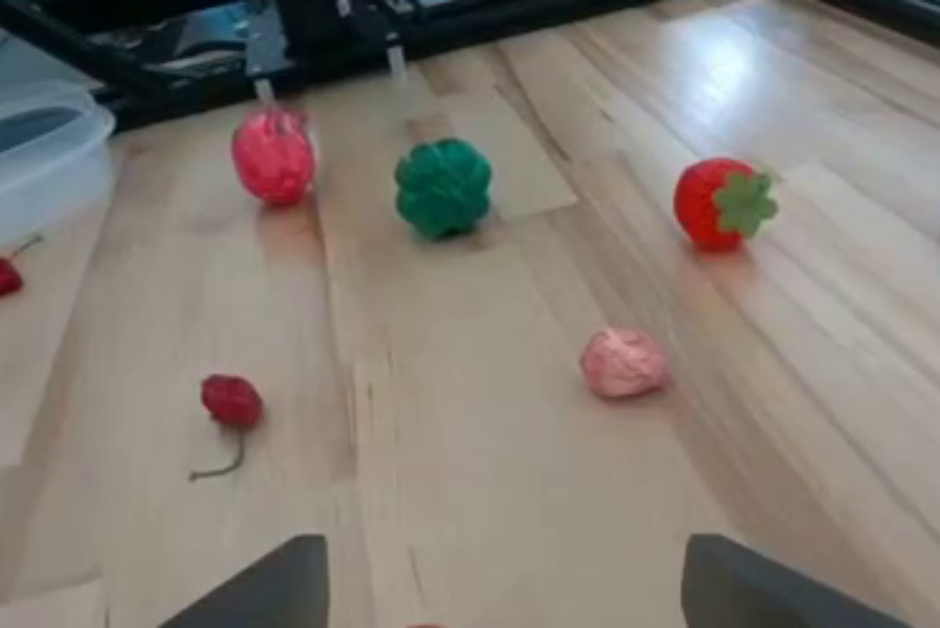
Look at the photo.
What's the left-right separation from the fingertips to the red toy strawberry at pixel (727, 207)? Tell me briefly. About 4.4 inches to the right, I think.
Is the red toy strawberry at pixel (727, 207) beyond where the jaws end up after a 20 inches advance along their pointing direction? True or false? false
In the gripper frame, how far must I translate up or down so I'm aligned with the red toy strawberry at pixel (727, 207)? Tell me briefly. Looks like 0.7 inches up.
